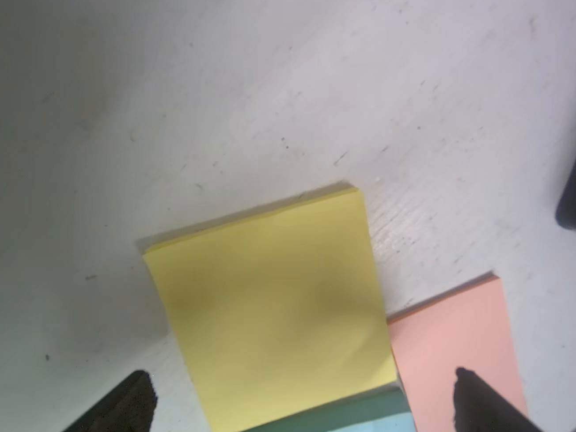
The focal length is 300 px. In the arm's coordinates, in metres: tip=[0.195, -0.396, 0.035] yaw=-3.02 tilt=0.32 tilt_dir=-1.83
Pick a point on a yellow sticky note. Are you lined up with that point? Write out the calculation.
Yellow sticky note: at (268, 284)
Spot straight below the gripper: (302, 342)
Gap right in the image ≈ -0.013 m
Gap up in the image ≈ 0.024 m
Image right, in the arm's axes = (cos(yaw), sin(yaw)) = (cos(-3.02), sin(-3.02)) = (-0.993, -0.121)
Image up, in the arm's axes = (-sin(yaw), cos(yaw)) = (0.121, -0.993)
Move = gap right * image right + gap up * image up = -0.013 * (-0.993, -0.121) + 0.024 * (0.121, -0.993) = (0.016, -0.022) m
Goal = tip + move = (0.195, -0.396) + (0.016, -0.022) = (0.211, -0.418) m
Distance to move = sqrt(0.016^2 + (-0.022)^2) = 0.027 m
Lined up (within 0.02 m)? 0.027 >= 0.02, so no
